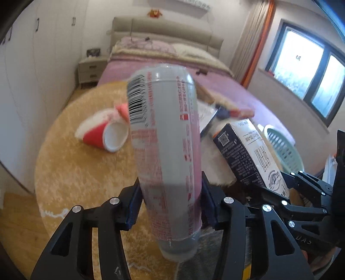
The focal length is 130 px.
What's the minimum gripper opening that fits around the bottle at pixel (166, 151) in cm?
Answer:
4.5 cm.
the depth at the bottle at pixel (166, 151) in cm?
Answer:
8.1 cm.
